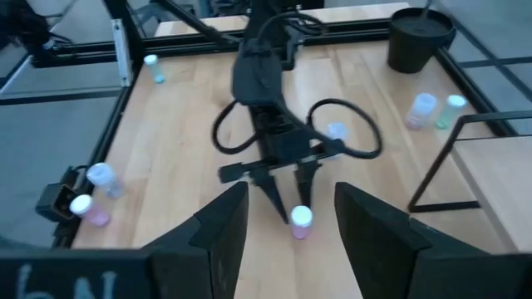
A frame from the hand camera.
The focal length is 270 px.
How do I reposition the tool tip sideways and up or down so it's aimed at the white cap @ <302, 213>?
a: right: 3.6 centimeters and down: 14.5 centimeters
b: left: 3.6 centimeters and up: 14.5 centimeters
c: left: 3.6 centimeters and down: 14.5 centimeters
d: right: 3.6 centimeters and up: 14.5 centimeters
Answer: a: right: 3.6 centimeters and down: 14.5 centimeters
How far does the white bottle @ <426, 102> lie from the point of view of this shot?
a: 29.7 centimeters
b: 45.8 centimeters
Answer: b: 45.8 centimeters
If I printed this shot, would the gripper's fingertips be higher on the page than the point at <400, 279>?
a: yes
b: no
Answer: a: yes
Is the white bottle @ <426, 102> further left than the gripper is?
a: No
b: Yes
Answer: a: No
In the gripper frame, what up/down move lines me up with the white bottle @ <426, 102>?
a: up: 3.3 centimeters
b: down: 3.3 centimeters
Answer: b: down: 3.3 centimeters
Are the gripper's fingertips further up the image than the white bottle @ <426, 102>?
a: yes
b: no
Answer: b: no
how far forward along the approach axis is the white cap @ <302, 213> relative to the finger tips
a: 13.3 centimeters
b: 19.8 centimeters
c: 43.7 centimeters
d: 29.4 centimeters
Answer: b: 19.8 centimeters
